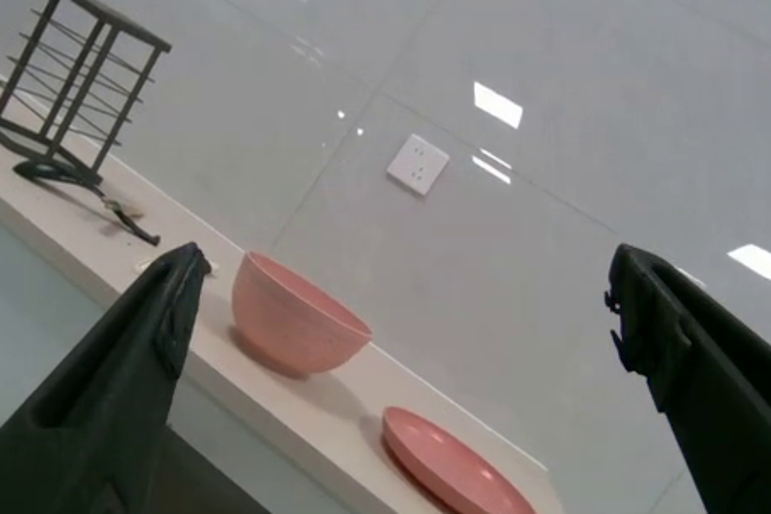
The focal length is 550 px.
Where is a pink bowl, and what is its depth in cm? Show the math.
Pixel: (302, 333)
Endpoints: (232, 289), (346, 359)
Apparent span = √((346 − 232)² + (359 − 289)²) = 134 px
Physical span ≈ 12.2 cm
Depth = focal length × physical span ÷ apparent span = 550 × 12.2 ÷ 134 = 50.1 cm
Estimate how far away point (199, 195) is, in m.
1.103
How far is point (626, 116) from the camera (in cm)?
91.7
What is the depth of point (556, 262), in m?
0.931
